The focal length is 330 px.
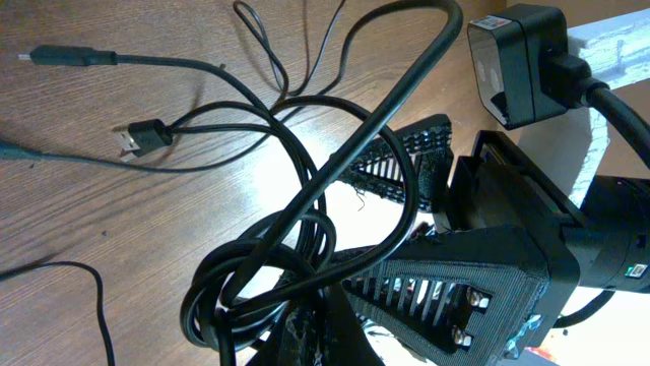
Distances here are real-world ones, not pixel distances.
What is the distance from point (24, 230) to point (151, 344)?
0.528 feet

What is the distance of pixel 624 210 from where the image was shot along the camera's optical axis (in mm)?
141

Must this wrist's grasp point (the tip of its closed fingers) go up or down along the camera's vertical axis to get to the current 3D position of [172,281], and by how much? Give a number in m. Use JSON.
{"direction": "down", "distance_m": 0.062}

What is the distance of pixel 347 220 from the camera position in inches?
19.58

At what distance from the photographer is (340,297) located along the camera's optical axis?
0.269ft

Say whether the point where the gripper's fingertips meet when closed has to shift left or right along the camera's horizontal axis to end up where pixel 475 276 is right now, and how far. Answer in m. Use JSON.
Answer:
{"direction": "right", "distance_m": 0.050}

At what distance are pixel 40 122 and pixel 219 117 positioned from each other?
133 mm

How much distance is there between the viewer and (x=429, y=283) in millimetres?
124

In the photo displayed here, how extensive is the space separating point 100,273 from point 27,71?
0.162m

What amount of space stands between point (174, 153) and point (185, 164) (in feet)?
0.049

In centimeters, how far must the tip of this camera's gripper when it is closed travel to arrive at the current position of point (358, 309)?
4.7

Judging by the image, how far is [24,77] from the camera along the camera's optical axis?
0.214 m

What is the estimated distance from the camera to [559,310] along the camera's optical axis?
0.105 metres

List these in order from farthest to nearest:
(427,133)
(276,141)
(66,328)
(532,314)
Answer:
(276,141)
(66,328)
(427,133)
(532,314)

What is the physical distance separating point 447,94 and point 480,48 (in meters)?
0.517

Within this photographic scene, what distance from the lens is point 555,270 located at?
9.9cm

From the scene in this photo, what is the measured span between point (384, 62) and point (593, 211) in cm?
37.2

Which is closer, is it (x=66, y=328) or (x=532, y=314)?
(x=532, y=314)

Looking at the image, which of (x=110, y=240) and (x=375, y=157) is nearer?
(x=375, y=157)

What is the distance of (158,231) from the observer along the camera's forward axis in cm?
30.1

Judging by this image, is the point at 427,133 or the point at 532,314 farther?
the point at 427,133

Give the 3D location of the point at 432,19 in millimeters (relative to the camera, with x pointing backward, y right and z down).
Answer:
(-522, 170, -260)

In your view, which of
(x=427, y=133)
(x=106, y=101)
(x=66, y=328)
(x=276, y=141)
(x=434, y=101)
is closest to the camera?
(x=427, y=133)

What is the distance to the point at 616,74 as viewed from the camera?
11.2cm

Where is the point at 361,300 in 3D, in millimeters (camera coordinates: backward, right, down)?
(-133, 14, 47)

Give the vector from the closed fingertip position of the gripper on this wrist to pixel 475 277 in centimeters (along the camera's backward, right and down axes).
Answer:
(-1.2, 5.0, -0.3)

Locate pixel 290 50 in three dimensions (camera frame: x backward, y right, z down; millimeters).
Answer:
(-352, -37, -142)
